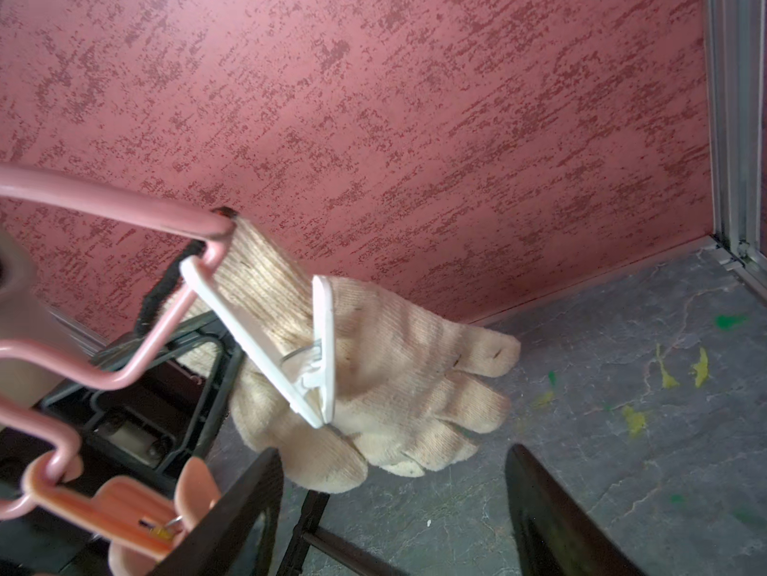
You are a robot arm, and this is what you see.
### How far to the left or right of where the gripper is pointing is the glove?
0.7 centimeters right.

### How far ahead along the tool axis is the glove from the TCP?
6.7 centimeters.

